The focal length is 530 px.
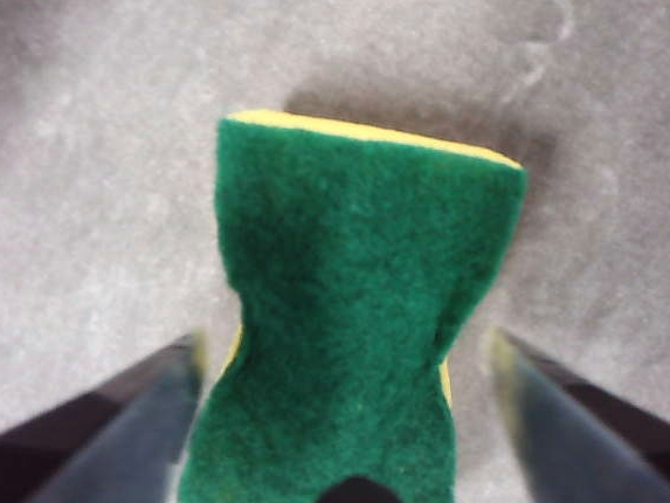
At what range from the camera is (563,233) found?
14.0 cm

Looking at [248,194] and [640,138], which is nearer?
[248,194]

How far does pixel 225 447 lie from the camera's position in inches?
4.93

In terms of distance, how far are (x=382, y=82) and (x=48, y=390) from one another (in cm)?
14.0

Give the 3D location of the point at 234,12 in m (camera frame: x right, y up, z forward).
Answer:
(-0.027, 0.065, 0.143)

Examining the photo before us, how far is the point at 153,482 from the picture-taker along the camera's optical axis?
0.347 ft

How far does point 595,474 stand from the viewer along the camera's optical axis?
0.09 metres

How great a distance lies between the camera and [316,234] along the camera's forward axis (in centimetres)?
11.2

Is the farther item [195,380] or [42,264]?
[42,264]

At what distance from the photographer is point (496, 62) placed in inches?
5.34

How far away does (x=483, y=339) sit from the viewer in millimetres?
149

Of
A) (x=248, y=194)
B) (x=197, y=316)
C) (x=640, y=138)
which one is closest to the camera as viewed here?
(x=248, y=194)

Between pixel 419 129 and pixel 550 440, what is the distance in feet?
0.27

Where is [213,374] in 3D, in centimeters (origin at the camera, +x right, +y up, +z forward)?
(-3.7, -3.8, 16.3)

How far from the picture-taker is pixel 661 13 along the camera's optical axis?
0.13m

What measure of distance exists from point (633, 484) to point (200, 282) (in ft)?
0.39

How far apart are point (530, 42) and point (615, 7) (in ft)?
0.07

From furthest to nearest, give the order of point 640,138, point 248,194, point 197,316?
point 197,316 → point 640,138 → point 248,194

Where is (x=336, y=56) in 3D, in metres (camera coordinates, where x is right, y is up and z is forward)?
(0.000, 0.052, 0.141)

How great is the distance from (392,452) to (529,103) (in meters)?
0.09

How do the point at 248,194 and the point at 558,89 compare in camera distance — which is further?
the point at 558,89

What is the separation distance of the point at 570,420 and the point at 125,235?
0.13 m

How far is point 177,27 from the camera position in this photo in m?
0.15
